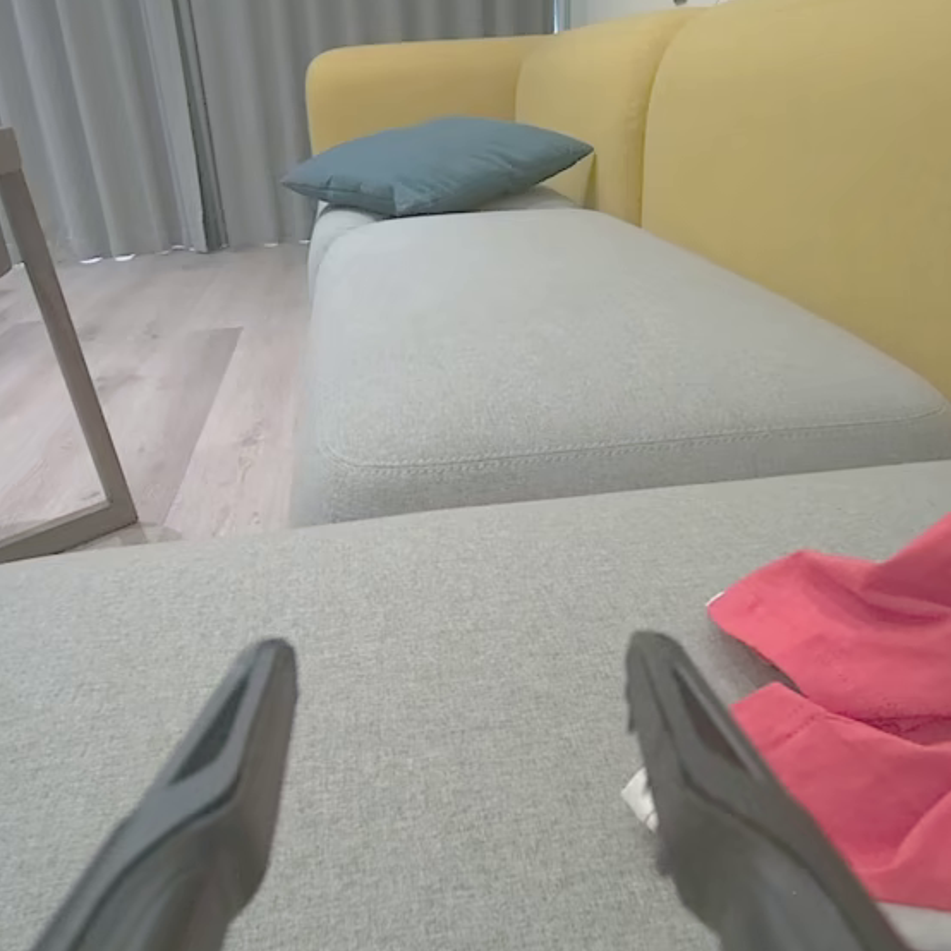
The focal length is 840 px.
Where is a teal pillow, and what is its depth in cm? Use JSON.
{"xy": [445, 163], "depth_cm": 159.7}
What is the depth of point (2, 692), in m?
0.352
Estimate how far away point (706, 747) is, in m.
0.085
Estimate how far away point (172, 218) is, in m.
3.459
